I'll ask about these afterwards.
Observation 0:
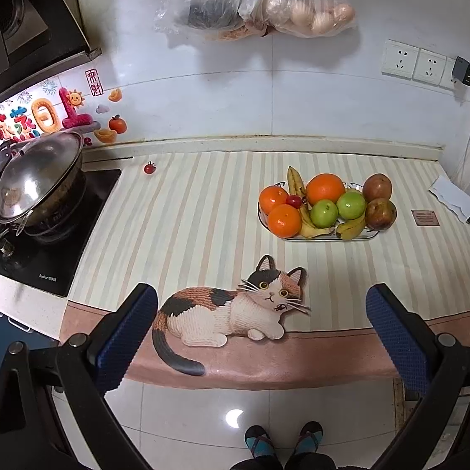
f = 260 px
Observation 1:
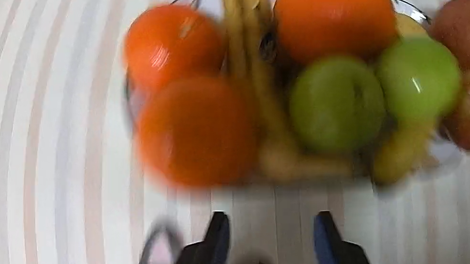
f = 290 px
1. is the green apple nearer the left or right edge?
right
